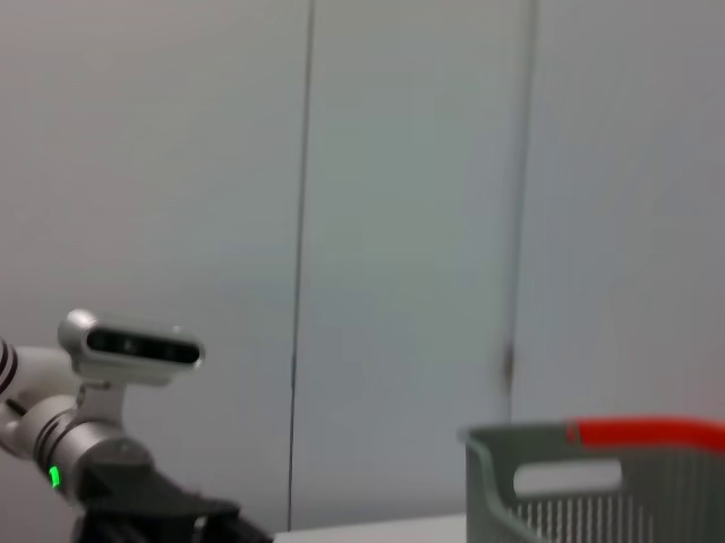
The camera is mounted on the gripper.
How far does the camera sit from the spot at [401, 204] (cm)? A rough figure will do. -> Depth: 88 centimeters.
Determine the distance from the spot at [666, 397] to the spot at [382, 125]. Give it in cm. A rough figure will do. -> Roughly 46 centimeters.
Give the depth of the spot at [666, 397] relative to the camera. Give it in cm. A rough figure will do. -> Looks like 72 centimeters.
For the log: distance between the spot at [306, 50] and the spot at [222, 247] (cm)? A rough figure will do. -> Looks like 26 centimeters.
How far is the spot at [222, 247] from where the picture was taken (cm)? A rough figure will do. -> Looks like 85 centimeters.
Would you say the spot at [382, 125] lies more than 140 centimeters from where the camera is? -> Nope.
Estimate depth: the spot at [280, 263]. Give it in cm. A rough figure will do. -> Around 86 centimeters.
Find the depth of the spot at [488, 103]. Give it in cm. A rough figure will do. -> About 89 centimeters.
